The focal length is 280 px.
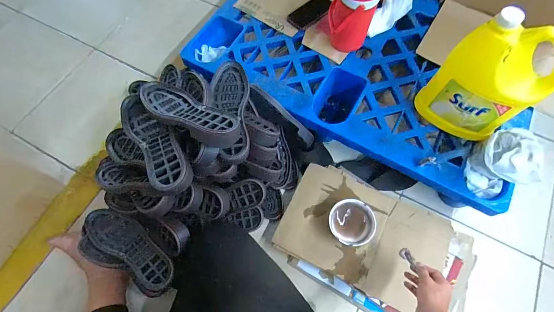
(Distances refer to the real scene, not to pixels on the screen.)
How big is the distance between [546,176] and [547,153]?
74 mm

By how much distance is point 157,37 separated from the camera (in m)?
1.134

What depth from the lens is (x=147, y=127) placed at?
585 mm

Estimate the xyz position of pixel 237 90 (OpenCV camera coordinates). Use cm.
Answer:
(-9.2, -15.3, 66.1)

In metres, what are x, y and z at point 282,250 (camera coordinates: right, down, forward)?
(0.015, 0.247, 0.742)

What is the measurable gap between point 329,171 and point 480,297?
0.499 metres

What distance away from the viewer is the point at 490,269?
29.27 inches

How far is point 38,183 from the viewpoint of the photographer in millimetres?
766

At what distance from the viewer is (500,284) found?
737mm

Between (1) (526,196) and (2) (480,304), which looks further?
(1) (526,196)

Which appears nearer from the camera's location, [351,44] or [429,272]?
[429,272]

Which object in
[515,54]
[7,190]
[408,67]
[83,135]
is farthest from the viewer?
[83,135]

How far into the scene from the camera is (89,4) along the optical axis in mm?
1179

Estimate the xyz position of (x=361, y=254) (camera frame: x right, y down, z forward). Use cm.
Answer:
(21.9, 25.4, 73.5)

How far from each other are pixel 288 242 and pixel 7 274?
76.2 centimetres

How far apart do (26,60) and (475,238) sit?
153.0 centimetres

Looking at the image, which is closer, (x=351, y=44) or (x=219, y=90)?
(x=219, y=90)

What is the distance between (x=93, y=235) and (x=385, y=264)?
712 millimetres

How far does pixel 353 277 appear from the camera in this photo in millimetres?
718

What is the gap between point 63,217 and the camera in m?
0.850

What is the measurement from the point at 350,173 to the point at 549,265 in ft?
1.911

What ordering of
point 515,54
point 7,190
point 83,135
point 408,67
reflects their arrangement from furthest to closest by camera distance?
point 83,135
point 408,67
point 7,190
point 515,54

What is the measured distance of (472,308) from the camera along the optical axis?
28.45 inches
